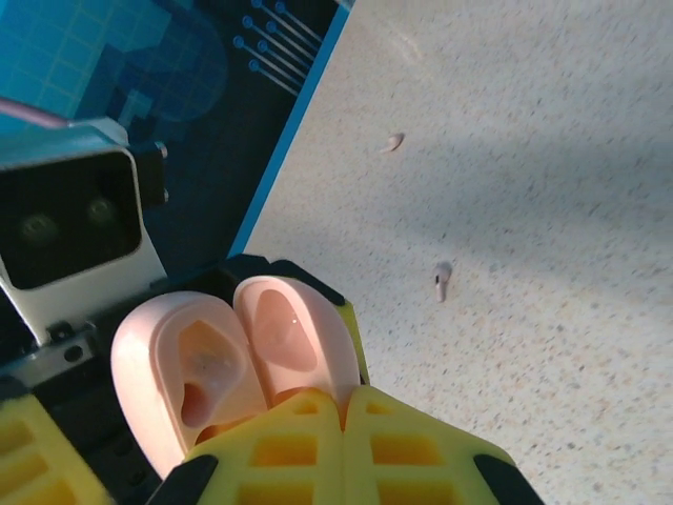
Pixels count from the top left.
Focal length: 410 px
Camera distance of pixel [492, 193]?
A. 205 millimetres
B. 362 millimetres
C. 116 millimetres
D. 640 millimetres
B.
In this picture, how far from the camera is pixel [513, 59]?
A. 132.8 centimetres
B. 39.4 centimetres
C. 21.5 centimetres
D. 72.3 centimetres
B.
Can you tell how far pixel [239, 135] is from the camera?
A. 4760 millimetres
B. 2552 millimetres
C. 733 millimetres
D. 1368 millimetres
C.
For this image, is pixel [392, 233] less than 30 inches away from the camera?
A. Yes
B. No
A.
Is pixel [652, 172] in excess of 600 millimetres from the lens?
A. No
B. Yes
A.
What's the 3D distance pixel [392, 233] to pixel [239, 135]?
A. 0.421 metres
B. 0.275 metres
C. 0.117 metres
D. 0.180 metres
A.
